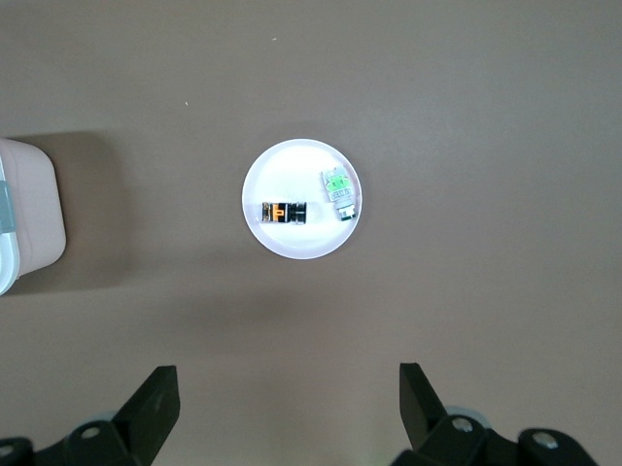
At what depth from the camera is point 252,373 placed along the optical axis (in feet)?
2.077

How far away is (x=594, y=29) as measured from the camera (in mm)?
545

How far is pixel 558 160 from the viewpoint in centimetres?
57.0

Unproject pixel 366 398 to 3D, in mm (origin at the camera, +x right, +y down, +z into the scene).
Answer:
(90, 276, 631)

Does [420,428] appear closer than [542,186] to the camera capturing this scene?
Yes

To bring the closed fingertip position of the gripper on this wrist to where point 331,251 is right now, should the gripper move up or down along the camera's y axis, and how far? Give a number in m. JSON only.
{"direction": "up", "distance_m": 0.032}

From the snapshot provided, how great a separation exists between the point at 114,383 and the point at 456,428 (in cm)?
69.6

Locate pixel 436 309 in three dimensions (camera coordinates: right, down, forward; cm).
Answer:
(20.0, 12.1, 60.7)

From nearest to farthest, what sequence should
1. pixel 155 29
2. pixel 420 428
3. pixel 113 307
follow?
pixel 420 428
pixel 155 29
pixel 113 307

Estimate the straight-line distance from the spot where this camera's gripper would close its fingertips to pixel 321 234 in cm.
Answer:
43.7

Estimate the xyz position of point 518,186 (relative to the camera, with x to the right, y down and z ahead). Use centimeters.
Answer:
(31.7, -7.4, 57.7)

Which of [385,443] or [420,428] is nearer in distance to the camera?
[420,428]

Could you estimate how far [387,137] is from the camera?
0.576 m

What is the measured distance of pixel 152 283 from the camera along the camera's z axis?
62.1 centimetres

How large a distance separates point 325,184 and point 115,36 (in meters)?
0.396

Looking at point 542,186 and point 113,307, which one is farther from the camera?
point 113,307

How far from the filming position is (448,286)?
1.973ft

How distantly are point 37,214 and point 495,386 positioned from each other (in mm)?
759

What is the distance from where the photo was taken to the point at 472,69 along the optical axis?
1.833ft

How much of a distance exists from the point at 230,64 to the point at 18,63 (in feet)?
1.099

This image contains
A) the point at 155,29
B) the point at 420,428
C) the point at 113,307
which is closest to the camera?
the point at 420,428

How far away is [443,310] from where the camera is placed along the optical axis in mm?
607

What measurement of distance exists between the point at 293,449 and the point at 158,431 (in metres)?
0.598

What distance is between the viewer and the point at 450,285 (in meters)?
0.601

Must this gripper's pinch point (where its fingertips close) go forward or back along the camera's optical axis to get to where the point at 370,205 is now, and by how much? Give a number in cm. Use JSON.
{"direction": "forward", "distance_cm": 42.7}

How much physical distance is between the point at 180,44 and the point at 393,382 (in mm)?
637

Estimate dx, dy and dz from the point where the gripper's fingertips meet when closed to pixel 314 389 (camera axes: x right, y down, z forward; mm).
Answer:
(13, 202, 468)
